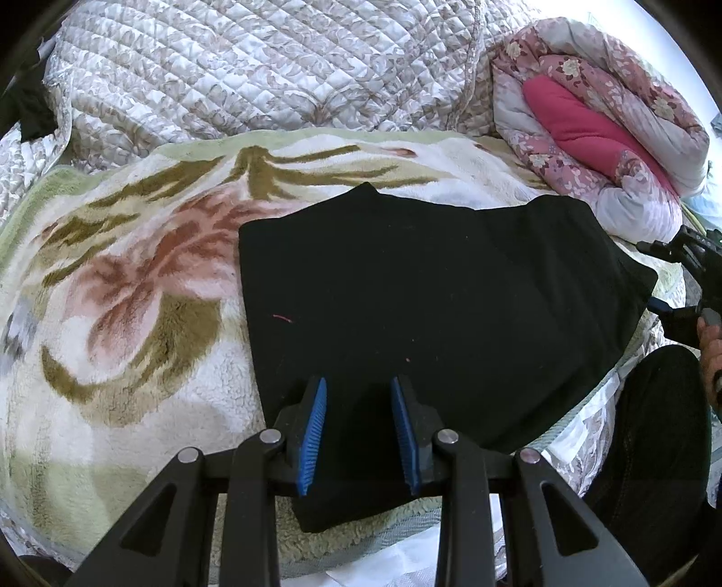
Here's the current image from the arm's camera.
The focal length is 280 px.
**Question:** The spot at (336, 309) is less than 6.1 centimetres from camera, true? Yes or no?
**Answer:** no

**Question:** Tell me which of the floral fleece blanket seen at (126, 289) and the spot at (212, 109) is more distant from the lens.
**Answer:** the spot at (212, 109)

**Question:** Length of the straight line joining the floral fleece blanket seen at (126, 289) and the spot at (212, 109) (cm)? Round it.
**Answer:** about 33 centimetres

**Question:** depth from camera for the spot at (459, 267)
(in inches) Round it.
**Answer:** about 7 inches

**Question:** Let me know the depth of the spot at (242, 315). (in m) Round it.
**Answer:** about 0.16 metres

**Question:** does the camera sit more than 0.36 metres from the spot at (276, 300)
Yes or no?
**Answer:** no

